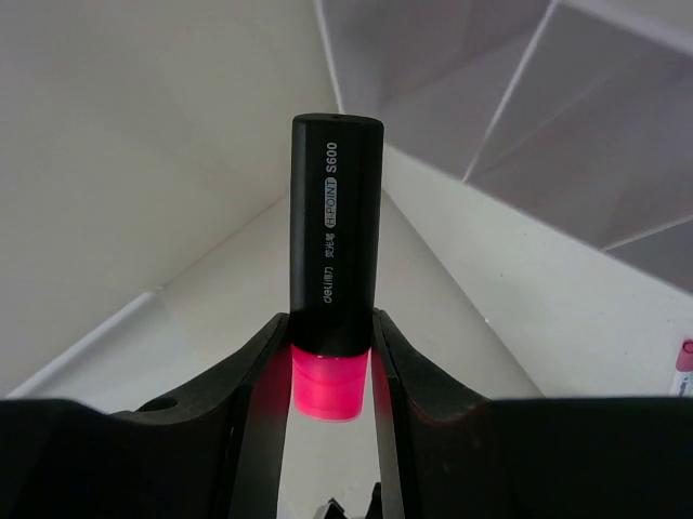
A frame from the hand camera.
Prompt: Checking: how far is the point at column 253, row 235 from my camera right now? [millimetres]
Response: 962

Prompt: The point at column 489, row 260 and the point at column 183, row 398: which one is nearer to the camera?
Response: point at column 183, row 398

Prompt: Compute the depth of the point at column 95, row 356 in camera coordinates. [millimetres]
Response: 893

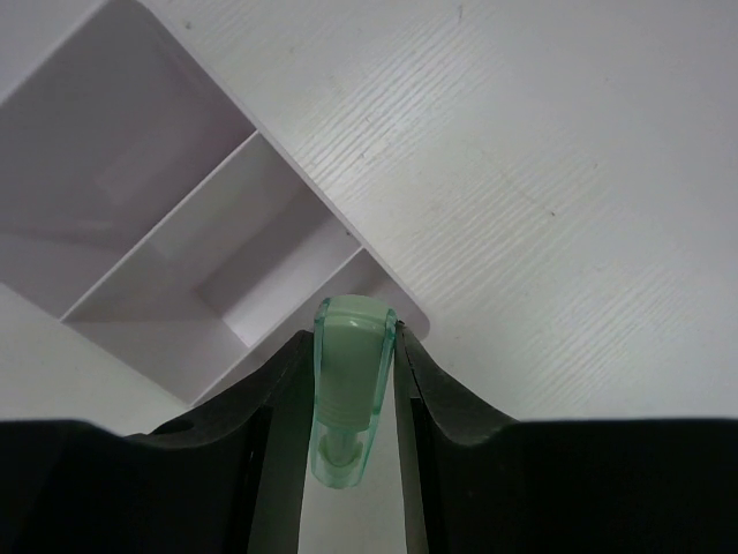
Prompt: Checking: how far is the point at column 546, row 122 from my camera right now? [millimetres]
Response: 257

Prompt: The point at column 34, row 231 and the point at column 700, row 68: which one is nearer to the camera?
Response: point at column 34, row 231

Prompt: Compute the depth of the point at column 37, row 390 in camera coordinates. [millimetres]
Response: 265

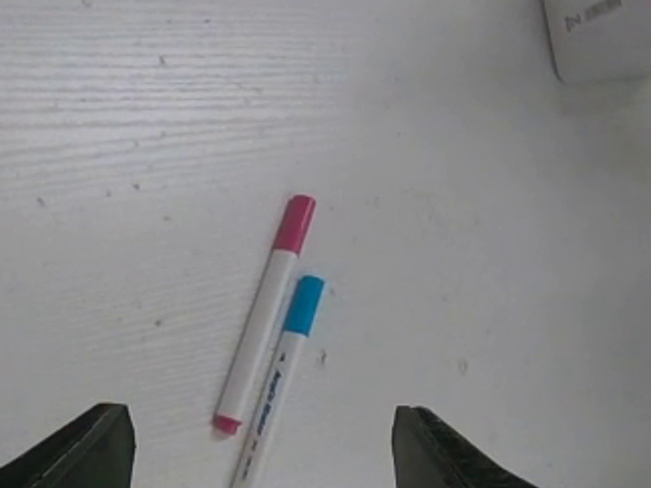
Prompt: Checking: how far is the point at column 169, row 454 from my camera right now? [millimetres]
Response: 353

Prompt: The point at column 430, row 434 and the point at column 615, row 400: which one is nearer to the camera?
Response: point at column 430, row 434

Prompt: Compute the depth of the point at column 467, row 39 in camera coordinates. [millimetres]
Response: 471

